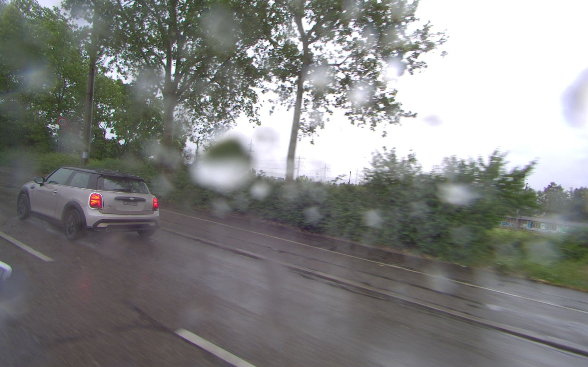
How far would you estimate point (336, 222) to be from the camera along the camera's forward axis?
398 inches

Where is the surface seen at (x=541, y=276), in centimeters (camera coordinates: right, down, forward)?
(607, 202, 746)

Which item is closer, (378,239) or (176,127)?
(378,239)

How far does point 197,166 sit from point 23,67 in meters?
20.3

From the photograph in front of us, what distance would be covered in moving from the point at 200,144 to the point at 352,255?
13870mm

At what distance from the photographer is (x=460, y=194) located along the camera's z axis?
868 centimetres

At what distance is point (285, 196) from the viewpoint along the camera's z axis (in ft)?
38.0

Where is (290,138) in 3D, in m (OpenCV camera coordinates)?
(-0.19, -2.12, 12.58)

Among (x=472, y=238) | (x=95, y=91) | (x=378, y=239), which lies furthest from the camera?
(x=95, y=91)

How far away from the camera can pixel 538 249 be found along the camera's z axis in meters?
9.29

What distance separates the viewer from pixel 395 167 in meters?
9.79

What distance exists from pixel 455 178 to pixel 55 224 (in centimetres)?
997

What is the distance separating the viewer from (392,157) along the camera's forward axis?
9815 millimetres

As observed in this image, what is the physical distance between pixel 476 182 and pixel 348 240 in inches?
164

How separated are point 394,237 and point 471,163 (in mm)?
2993

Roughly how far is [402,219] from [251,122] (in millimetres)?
17751

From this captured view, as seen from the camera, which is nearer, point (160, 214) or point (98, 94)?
point (160, 214)

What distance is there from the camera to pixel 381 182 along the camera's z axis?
10.4 m

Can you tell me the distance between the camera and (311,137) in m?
16.0

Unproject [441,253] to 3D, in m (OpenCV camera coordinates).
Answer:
(4.12, 1.70, 8.53)

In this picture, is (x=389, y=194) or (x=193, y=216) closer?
(x=389, y=194)

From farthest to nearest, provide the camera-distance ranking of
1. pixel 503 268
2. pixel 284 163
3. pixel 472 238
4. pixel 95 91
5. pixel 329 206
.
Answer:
pixel 95 91 → pixel 284 163 → pixel 329 206 → pixel 472 238 → pixel 503 268

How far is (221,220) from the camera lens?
430 inches
